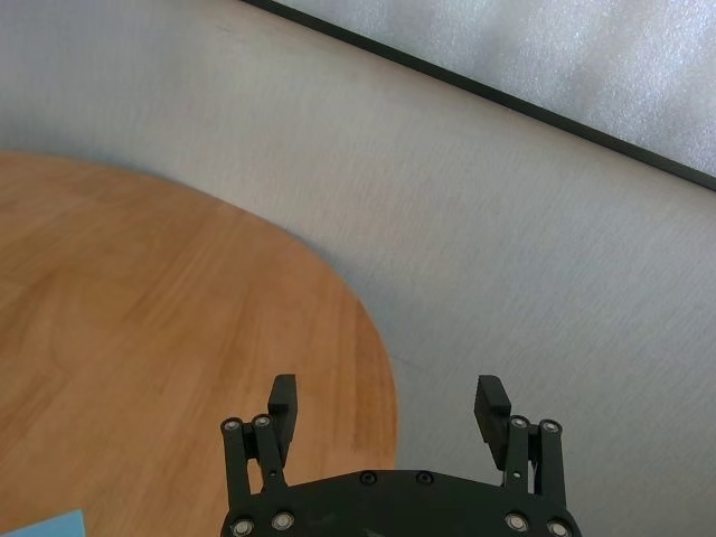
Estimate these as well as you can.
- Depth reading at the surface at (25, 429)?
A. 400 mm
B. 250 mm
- B.
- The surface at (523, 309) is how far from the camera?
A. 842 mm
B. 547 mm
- B.
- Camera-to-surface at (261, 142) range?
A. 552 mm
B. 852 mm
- A.
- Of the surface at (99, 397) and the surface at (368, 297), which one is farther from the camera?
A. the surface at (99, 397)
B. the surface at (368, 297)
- B.
